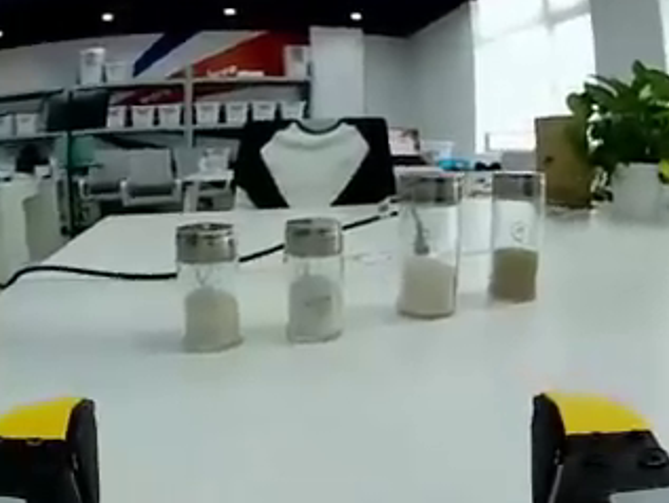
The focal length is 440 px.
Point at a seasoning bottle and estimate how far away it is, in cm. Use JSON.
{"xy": [207, 244], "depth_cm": 30.0}
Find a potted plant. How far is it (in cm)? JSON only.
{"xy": [638, 127], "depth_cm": 79.9}
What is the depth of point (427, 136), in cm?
539.8
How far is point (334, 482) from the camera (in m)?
0.169
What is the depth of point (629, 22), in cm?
219.7
